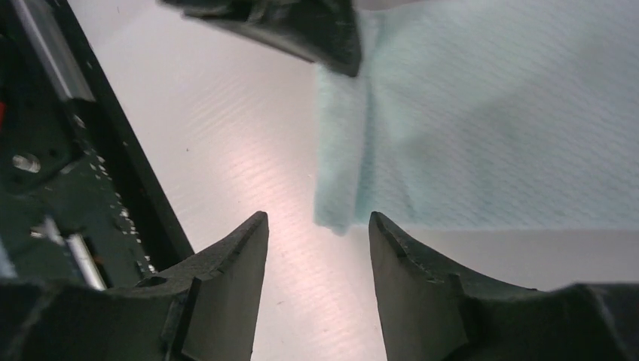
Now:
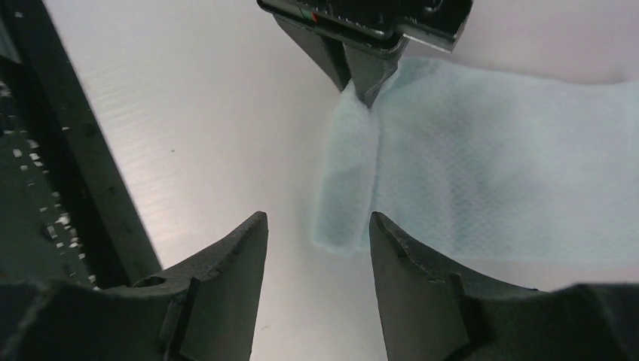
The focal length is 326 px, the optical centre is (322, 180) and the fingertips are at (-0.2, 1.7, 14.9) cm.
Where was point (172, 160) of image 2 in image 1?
[188, 158]
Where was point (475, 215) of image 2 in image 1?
[501, 176]
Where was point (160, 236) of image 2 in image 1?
[190, 225]
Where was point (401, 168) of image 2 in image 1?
[398, 134]
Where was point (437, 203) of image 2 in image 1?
[445, 167]
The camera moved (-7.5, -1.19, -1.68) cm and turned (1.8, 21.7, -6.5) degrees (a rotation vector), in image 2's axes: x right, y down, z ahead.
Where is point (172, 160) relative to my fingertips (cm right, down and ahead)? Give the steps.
Same point in image 1: (188, 158)
Lens distortion: small
Without the rotation = (188, 158) rotated by (-1.8, -21.7, 6.5) degrees = (12, 136)
Shift in x = 12 - 172 = -160 px
Pixels from centre = 12 - 322 = -310 px
Depth = (focal length * move right - pixels from centre * move ahead) / shift = (326 * (-7.5) - (-310) * (-1.68)) / (-160) = (-2445 - 520.8) / (-160) = -2965.8 / (-160) = 18.5 cm
Right of the camera = (x - centre x) * depth / focal length = (172 - 322) * 18.5 / 326 = -8.5 cm
Down from the camera = (y - centre y) * depth / focal length = (160 - 180) * 18.5 / 326 = -1.1 cm
Offset = (right, down, depth) - fingertips = (-8.5, -1.1, 18.5) - (-0.2, 1.7, 14.9) = (-8.3, -2.8, 3.6) cm
Between the fingers? no
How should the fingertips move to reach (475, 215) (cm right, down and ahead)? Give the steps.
Same point in image 1: (501, 176)
Lens distortion: small
Without the rotation = (501, 176) rotated by (-1.8, -21.7, 6.5) degrees = (362, 198)
Shift in x = 362 - 475 = -113 px
Pixels from centre = 362 - 322 = 40 px
Depth = (focal length * move right - pixels from centre * move ahead) / shift = (326 * (-7.5) - 40 * (-1.68)) / (-113) = (-2445 - (-67.2)) / (-113) = -2377.8 / (-113) = 21.0 cm
Right of the camera = (x - centre x) * depth / focal length = (475 - 322) * 21.0 / 326 = 9.9 cm
Down from the camera = (y - centre y) * depth / focal length = (215 - 180) * 21.0 / 326 = 2.3 cm
Offset = (right, down, depth) - fingertips = (9.9, 2.3, 21.0) - (-0.2, 1.7, 14.9) = (10.1, 0.6, 6.1) cm
Between the fingers? no
